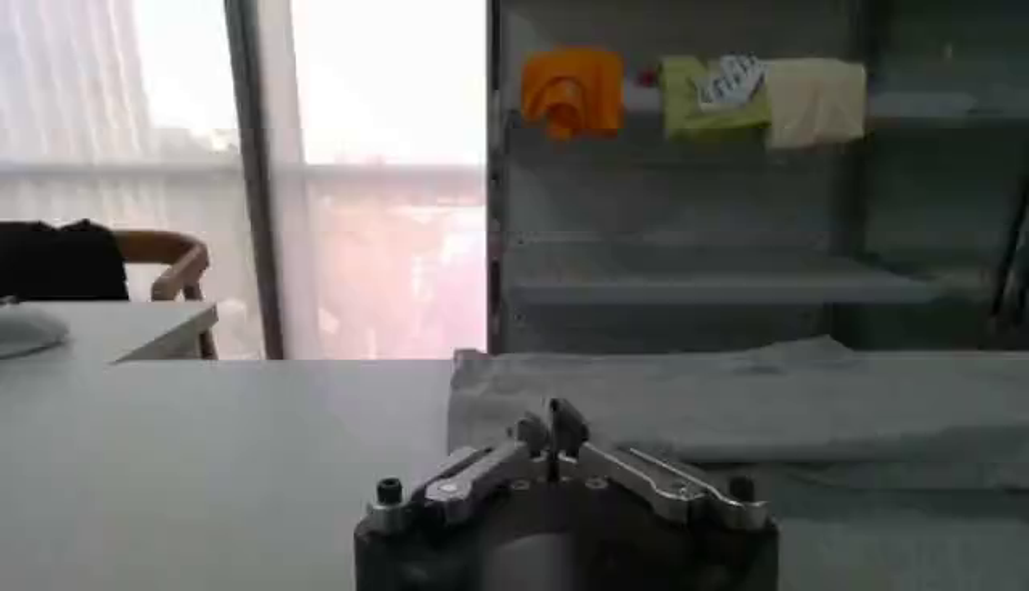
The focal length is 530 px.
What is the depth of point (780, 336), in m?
1.456
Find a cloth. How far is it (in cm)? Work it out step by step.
Position in the image: (569, 76)
Edge pixels: (521, 93), (621, 93)
Apparent size = 621 - 521 = 100 px
Real size ≈ 17.9 cm
Distance = focal length * real size / apparent size = 530 * 17.9 / 100 = 94.9 cm
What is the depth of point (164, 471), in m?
0.322
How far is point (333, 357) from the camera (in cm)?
170.9
